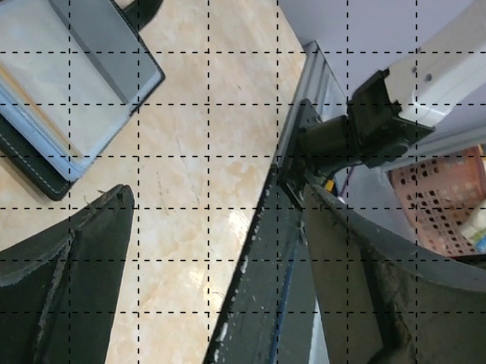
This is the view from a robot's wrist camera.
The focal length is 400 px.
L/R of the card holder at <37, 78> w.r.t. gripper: left
